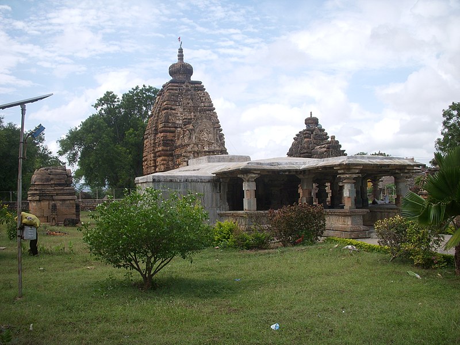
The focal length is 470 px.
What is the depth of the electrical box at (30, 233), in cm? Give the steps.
Opposite edges: (29, 226), (29, 240)
Real size ~ 23.3 cm
Size in the image = 240 - 226 = 14 px
Distance = focal length * real size / size in the image = 470 * 23.3 / 14 = 782.2 cm
